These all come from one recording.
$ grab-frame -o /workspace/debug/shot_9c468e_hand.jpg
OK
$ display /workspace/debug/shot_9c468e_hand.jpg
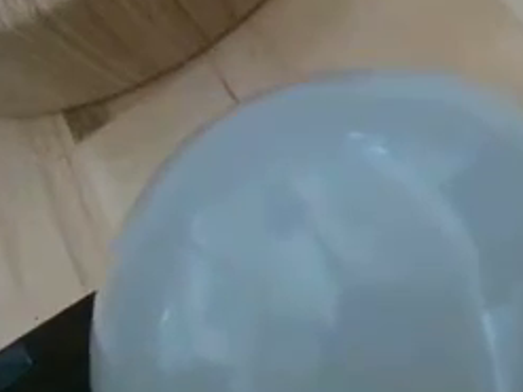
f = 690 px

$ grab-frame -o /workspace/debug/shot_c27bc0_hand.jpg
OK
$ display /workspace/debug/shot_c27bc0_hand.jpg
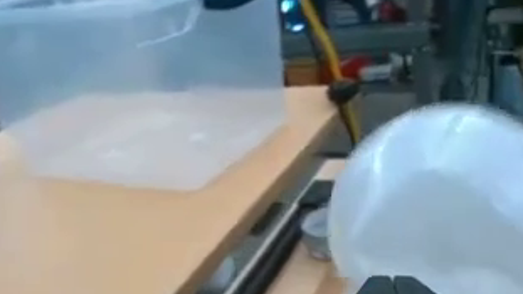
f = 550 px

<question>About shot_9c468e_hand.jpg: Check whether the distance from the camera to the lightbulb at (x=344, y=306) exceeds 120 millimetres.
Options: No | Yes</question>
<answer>No</answer>
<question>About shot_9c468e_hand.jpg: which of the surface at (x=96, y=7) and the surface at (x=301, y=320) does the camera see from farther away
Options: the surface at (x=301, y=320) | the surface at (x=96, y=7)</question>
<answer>the surface at (x=96, y=7)</answer>
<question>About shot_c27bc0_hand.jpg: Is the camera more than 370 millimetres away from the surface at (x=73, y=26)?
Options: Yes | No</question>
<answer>Yes</answer>
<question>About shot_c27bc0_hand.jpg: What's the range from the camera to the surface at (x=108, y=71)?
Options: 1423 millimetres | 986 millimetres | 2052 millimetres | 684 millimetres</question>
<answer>684 millimetres</answer>
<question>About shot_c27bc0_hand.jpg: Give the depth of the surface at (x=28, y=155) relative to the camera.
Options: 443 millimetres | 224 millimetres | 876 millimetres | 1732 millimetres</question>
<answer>876 millimetres</answer>
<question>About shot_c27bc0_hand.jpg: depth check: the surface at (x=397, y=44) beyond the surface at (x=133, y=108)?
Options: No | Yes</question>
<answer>Yes</answer>
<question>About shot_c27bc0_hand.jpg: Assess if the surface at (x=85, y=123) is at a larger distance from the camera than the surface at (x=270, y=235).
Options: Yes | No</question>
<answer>Yes</answer>
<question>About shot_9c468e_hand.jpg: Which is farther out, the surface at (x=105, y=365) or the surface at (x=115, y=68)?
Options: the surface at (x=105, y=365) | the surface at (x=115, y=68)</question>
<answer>the surface at (x=115, y=68)</answer>
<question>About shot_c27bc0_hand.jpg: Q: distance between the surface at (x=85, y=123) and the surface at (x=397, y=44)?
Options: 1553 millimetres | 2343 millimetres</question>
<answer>1553 millimetres</answer>
